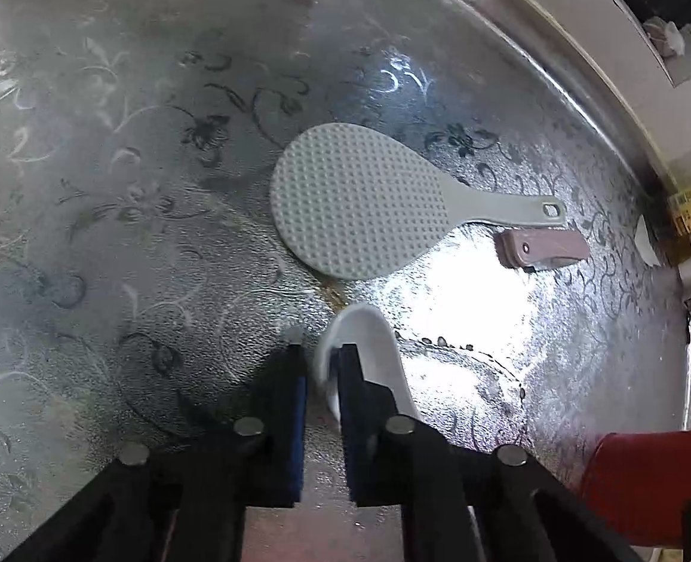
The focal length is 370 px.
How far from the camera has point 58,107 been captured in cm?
10.7

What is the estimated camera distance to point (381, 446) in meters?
0.080

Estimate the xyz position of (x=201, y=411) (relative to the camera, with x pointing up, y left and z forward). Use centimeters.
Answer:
(-4.5, 4.9, 11.5)

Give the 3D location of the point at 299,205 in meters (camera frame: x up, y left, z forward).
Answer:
(0.029, 0.018, 0.140)

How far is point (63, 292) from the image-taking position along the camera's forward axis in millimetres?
100

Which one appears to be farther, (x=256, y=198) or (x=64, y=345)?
(x=256, y=198)

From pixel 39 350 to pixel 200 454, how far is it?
7.7 cm

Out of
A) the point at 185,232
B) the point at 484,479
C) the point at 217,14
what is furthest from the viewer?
the point at 217,14

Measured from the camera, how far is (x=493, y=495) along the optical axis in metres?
0.066

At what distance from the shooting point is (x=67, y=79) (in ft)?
0.361

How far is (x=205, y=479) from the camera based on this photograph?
0.063m

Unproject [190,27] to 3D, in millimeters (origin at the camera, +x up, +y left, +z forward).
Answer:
(127, 76, 141)

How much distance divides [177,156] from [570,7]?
36.9cm

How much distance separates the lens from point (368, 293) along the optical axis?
0.151m

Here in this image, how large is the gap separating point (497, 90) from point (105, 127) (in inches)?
10.26

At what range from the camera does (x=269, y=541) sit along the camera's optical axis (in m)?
0.113

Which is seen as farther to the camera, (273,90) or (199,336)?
(273,90)

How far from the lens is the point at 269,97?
15.1 centimetres

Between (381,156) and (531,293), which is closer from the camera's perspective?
(381,156)

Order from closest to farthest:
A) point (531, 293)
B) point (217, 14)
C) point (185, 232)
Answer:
point (185, 232), point (217, 14), point (531, 293)

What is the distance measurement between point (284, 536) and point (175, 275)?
107 millimetres

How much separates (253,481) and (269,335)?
0.066m
